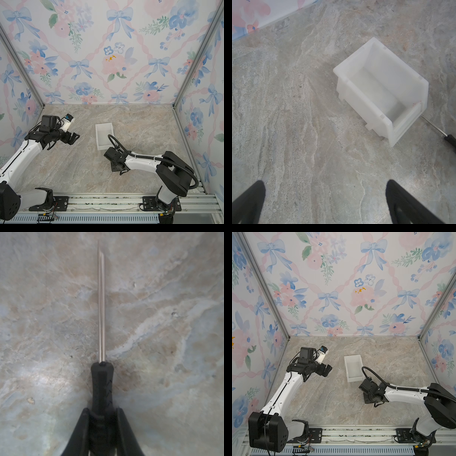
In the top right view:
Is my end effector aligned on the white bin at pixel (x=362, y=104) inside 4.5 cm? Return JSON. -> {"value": false}
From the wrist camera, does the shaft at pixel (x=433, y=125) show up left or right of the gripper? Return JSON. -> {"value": "right"}
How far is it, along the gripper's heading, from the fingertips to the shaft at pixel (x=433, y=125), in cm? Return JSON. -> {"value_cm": 17.7}
